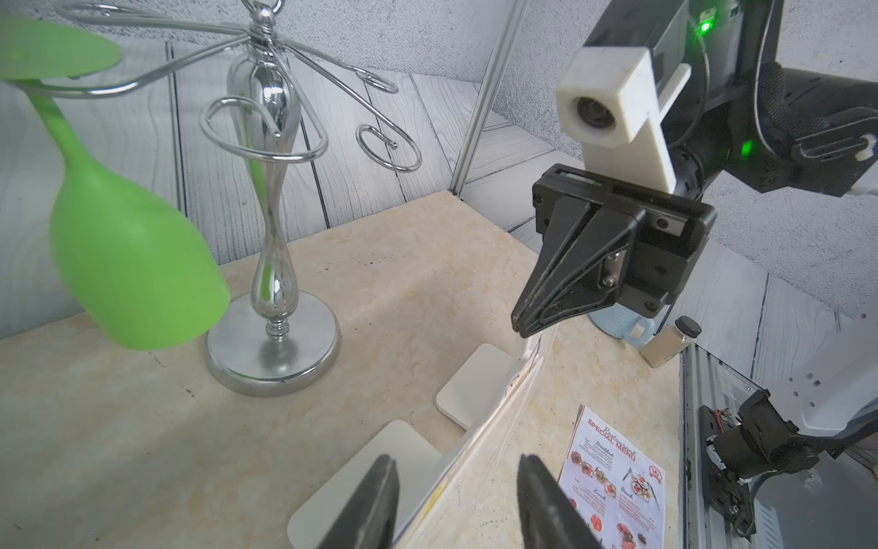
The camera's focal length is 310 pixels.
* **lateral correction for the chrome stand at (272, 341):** left
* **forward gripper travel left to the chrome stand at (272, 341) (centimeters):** 23.8
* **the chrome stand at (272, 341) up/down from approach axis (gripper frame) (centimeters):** 12.8 down
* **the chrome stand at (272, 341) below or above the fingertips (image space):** above
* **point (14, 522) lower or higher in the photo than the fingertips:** lower
